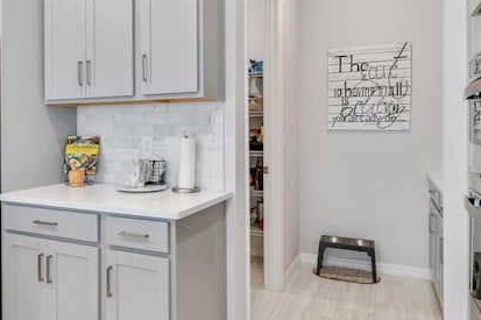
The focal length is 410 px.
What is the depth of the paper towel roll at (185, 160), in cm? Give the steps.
Edge pixels: (187, 135), (185, 191)
Physical size ≈ 31.1 cm
Size in the image = √((187 - 185)² + (191 - 135)²) = 56 px
Distance = focal length · physical size / size in the image = 410 · 31.1 / 56 = 227.7 cm
